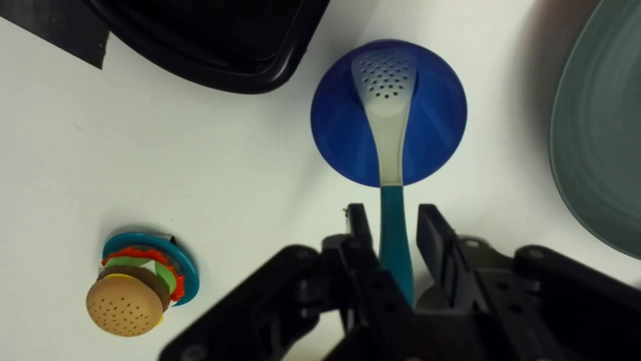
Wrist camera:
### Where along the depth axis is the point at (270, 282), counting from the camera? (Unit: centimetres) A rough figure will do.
Looks like 11 cm.

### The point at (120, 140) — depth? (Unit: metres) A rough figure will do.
That's 0.31 m.

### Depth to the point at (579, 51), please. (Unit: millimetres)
Looks like 224 mm.

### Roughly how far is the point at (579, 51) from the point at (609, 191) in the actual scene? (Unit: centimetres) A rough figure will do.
Roughly 12 cm in a straight line.

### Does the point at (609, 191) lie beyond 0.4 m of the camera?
no

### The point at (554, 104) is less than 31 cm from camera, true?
yes

